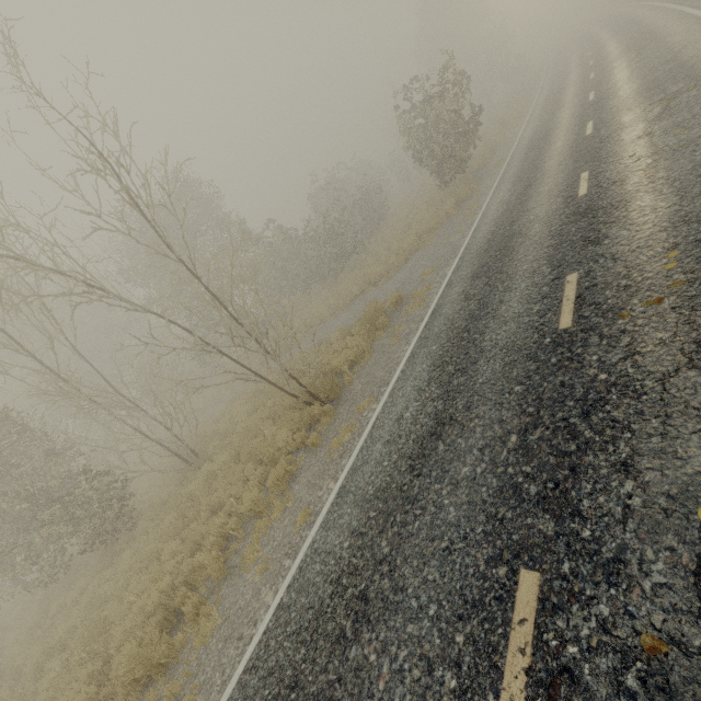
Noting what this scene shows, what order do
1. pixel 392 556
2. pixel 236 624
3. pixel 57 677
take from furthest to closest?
1. pixel 57 677
2. pixel 236 624
3. pixel 392 556

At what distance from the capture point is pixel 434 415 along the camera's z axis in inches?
229

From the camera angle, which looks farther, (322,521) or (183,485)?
(183,485)

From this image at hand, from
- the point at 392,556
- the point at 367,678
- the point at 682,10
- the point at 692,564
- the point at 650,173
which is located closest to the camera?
the point at 692,564

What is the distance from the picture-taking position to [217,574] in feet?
21.7

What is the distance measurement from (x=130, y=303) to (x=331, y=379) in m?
5.48

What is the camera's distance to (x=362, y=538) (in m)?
4.88

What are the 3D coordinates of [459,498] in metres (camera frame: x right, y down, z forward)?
(1.32, 1.79, 4.23)

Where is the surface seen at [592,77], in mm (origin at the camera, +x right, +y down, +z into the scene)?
(12102, -13693, 17562)

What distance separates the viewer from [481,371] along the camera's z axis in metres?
5.80

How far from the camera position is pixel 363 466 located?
620 cm

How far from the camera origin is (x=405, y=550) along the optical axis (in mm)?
4211

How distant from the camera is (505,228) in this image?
1006cm

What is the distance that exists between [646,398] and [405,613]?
11.0 feet

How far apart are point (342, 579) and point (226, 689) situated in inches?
83.7

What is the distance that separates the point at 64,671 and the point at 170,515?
3.74 meters

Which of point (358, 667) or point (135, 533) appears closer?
point (358, 667)

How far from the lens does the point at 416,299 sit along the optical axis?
1135 cm

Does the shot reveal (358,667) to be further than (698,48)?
No

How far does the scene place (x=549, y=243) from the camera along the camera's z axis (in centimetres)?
752

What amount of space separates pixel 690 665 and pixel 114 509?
51.5ft

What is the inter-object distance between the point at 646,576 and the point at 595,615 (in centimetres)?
48
